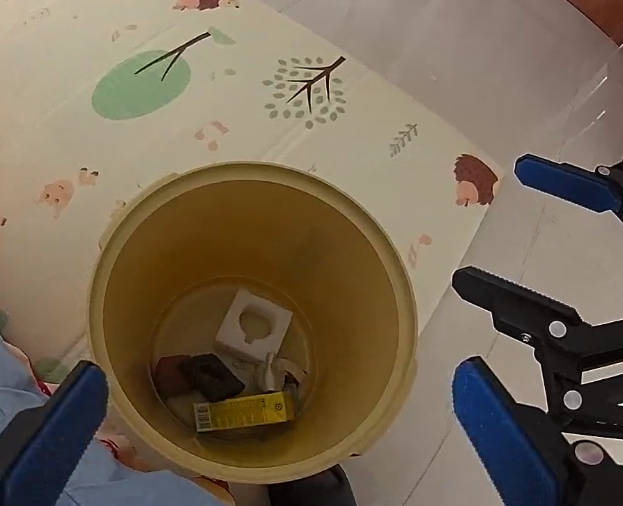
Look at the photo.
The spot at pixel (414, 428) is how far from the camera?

62.1 cm

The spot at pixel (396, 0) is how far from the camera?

109.3 cm

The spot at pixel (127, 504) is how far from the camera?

19.7 cm

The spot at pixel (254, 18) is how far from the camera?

87.6 cm

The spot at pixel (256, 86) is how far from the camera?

78.6 cm

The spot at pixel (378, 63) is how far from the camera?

93.3 cm

